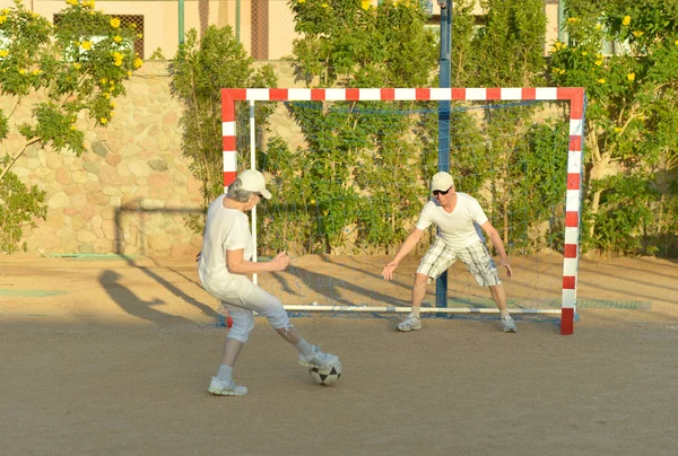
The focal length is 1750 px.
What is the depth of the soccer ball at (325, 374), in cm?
1131.1
